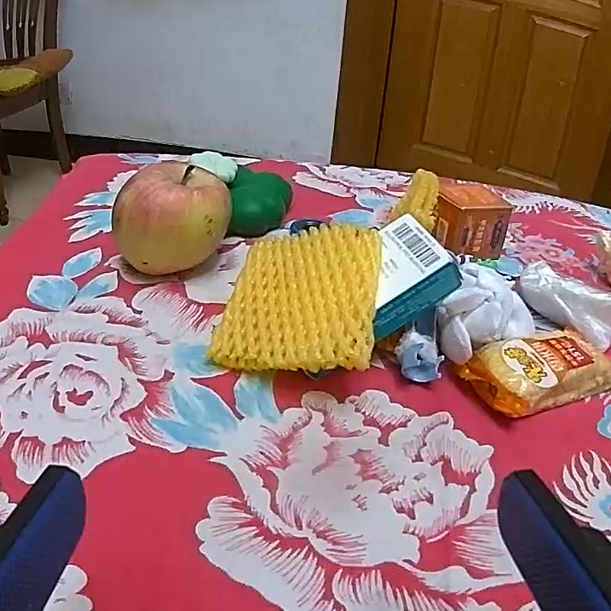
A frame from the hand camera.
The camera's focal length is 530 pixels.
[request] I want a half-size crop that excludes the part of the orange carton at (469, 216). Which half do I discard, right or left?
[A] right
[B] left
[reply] A
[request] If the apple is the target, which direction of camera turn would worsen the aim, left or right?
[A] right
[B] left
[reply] A
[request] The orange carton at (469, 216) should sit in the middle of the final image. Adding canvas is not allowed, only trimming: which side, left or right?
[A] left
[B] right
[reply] A
